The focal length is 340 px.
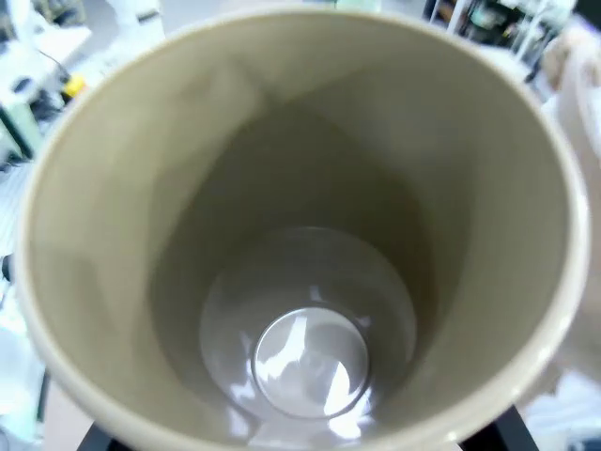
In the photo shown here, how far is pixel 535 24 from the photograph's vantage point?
1.958 meters

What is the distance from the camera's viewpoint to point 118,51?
27.71 inches

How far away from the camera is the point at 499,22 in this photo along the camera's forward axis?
6.867 feet

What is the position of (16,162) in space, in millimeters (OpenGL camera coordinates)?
(-647, 164, -562)

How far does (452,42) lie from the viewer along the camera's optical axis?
0.277 feet

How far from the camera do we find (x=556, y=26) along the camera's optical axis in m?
2.074

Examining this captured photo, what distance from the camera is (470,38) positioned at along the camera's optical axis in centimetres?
238.2

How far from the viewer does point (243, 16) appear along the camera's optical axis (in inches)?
3.70

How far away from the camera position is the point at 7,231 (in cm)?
53.3

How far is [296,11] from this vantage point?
94 millimetres
